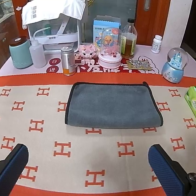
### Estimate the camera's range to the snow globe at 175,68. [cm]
53.6

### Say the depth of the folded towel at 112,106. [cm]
46.0

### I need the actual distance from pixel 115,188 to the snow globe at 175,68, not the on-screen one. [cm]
50.5

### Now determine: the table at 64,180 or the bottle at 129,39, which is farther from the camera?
bottle

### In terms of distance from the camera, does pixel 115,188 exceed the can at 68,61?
Nope

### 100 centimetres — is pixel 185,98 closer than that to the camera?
Yep

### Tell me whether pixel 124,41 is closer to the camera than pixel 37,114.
Nope

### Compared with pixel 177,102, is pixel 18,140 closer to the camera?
Yep

